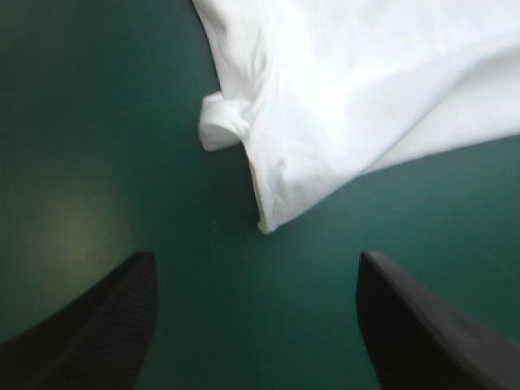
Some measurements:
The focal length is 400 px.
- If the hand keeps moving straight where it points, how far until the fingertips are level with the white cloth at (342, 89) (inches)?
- The forward distance from the fingertips along the tool axis to the white cloth at (342, 89) is 5.5 in.
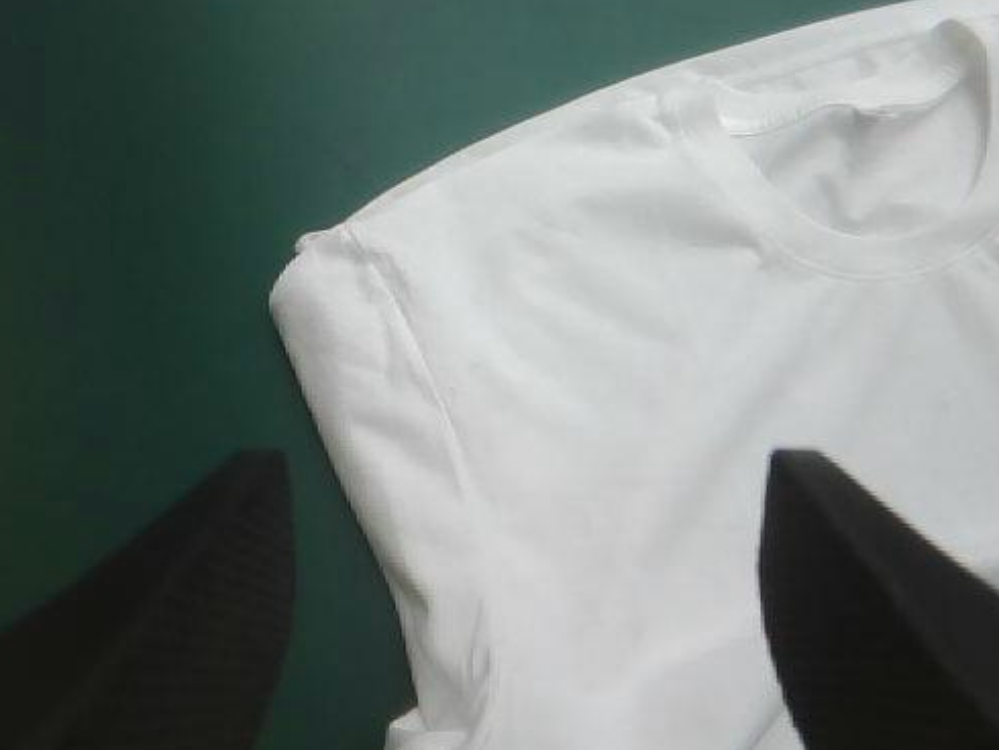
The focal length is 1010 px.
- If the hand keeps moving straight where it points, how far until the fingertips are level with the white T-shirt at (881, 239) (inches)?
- The forward distance from the fingertips along the tool axis to the white T-shirt at (881, 239) is 12.5 in.
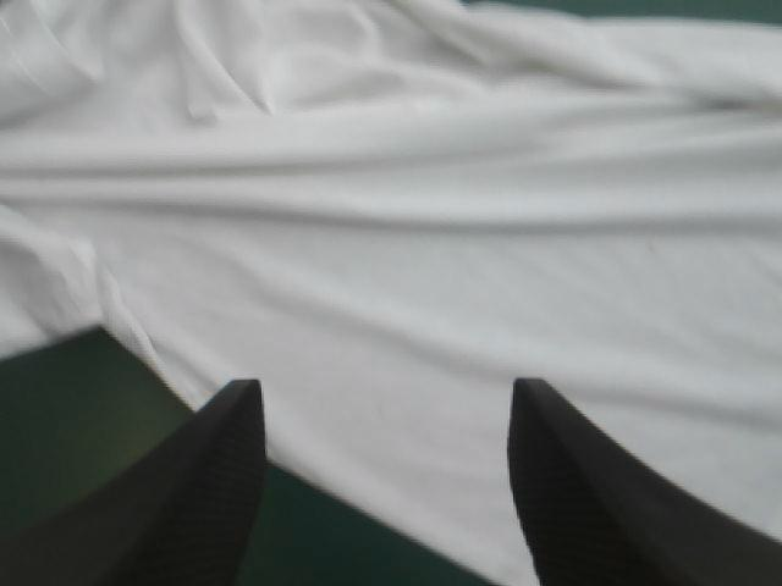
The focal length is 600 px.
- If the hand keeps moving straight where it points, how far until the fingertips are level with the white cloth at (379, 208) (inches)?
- The forward distance from the fingertips along the tool axis to the white cloth at (379, 208) is 7.8 in.
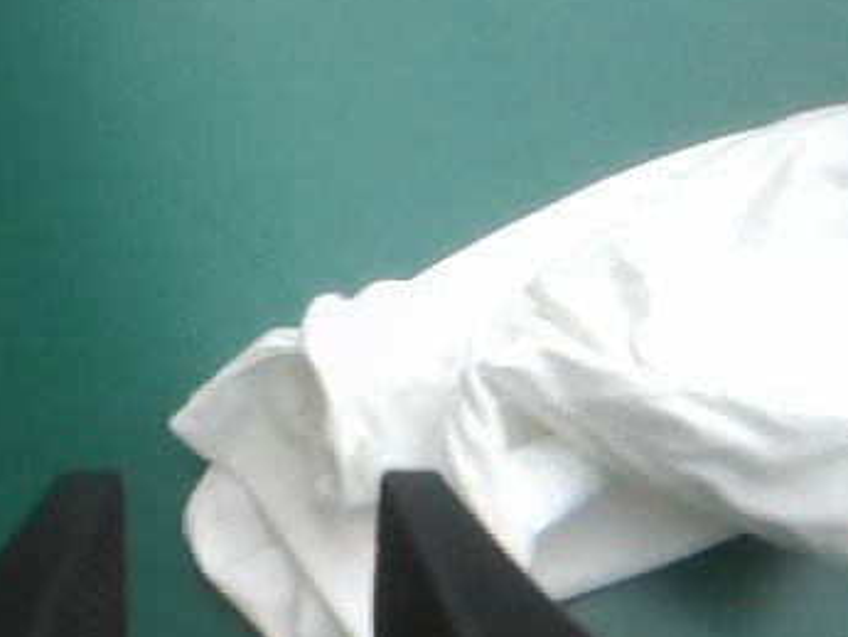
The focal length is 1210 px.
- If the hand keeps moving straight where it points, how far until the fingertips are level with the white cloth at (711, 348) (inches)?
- The forward distance from the fingertips along the tool axis to the white cloth at (711, 348) is 6.8 in.
